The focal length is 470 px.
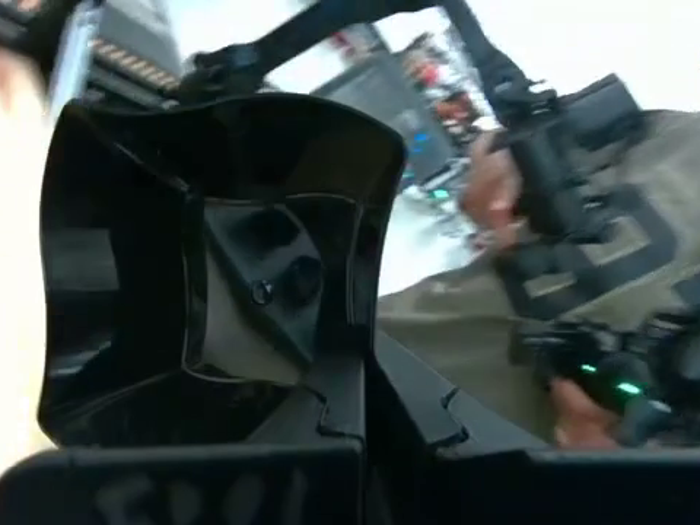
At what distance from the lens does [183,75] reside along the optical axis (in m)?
0.758

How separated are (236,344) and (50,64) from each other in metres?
0.587

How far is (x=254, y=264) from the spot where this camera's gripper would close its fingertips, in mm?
59

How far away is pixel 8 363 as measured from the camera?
1.171 ft

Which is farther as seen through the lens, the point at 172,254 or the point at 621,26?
the point at 621,26

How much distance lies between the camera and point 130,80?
2.278 ft

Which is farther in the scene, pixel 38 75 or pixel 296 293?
pixel 38 75

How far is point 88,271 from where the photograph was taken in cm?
14.9

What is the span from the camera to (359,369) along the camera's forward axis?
0.271 ft

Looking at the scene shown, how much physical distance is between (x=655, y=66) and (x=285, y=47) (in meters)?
3.166

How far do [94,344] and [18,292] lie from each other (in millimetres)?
321

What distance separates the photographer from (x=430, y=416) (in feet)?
0.219

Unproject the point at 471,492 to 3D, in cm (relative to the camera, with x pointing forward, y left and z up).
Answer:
(4.9, -1.3, -2.4)

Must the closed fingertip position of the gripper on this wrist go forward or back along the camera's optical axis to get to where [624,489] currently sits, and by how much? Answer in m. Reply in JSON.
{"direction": "back", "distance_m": 0.072}

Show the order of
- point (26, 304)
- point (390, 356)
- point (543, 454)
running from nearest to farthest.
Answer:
1. point (543, 454)
2. point (390, 356)
3. point (26, 304)

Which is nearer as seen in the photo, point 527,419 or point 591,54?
point 527,419

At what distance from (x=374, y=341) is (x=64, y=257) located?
0.356 ft

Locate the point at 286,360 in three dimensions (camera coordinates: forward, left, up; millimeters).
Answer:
(145, 20, -30)

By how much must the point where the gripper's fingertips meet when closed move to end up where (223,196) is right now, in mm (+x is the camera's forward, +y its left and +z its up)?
(45, 46, 42)

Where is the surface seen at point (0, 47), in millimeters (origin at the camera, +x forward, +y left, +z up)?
(528, 409, 252)

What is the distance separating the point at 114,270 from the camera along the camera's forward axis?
0.153m

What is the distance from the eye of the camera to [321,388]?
0.074m

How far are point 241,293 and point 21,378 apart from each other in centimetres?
31.8

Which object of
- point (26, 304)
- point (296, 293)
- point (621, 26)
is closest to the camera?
point (296, 293)

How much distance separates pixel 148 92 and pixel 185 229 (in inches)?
26.31

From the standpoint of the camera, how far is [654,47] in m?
2.980

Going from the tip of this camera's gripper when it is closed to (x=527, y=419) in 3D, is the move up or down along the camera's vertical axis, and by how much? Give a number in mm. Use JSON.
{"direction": "down", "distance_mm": 194}
